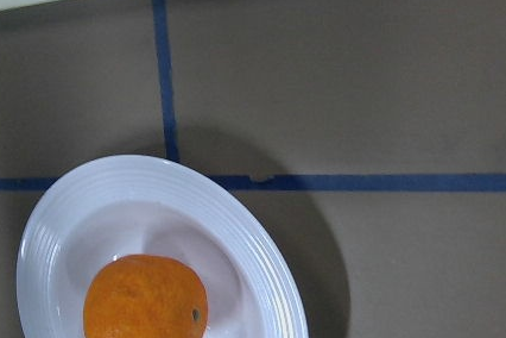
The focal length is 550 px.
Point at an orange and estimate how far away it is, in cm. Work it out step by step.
Location: (146, 304)
Edge pixels: (83, 312), (207, 312)
Size in pixels = 207 - 83 = 124 px
Physical size ~ 7.5 cm
Distance = focal length * physical size / size in pixels = 550 * 7.5 / 124 = 33.3 cm
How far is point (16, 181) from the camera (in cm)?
42.7
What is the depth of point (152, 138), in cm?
37.0
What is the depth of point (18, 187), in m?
0.428
